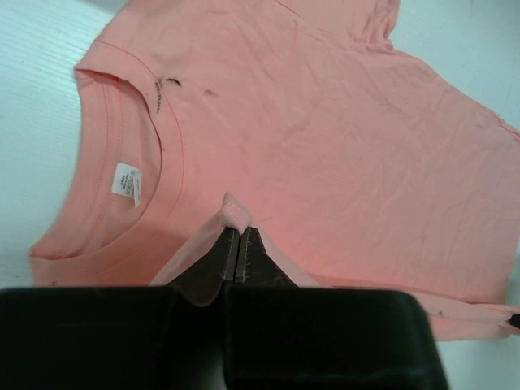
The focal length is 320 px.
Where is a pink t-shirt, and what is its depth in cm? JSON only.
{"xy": [378, 175], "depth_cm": 37.2}
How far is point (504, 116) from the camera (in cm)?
46.9
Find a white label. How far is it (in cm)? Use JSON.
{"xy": [127, 184], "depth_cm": 25.5}
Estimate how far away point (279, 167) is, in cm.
31.5
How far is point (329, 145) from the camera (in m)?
0.337
